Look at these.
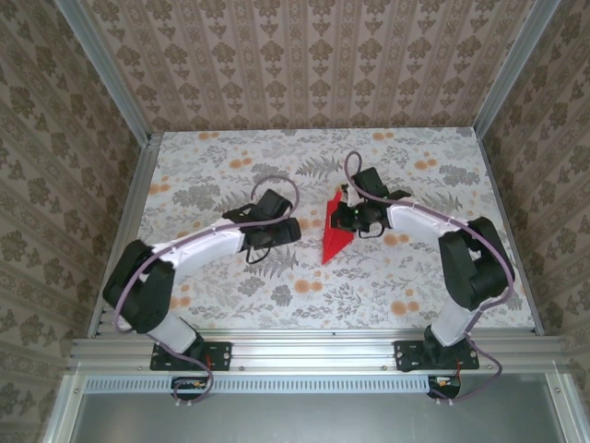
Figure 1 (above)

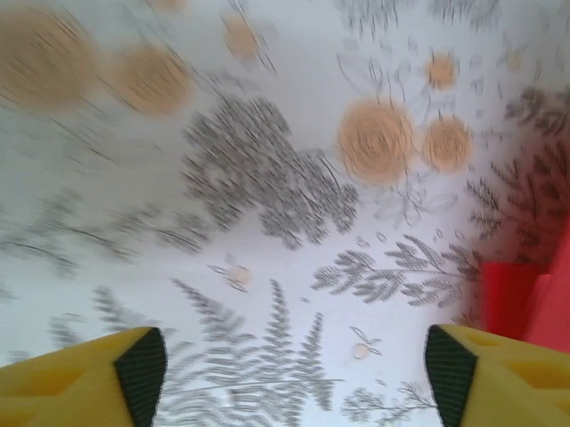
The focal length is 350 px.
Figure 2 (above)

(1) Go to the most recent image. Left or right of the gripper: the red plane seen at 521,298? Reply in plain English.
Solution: I'm going with right.
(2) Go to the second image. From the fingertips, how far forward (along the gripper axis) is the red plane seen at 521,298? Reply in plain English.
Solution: 2.8 inches along the approach axis.
